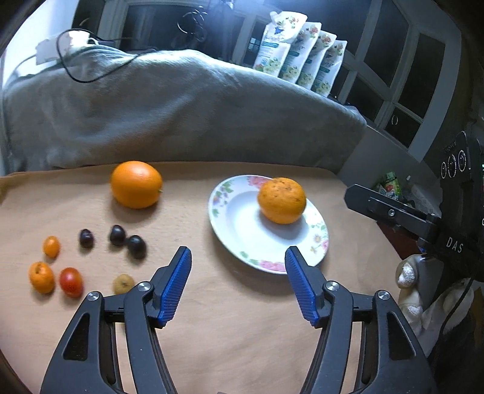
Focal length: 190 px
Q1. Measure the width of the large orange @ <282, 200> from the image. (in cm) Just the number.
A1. 7.1

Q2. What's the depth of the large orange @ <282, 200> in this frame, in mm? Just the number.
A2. 250

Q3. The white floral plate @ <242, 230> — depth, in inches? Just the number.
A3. 10.1

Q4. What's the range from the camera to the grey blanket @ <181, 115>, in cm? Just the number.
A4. 24.4

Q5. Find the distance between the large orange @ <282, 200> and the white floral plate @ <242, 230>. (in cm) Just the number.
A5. 6.9

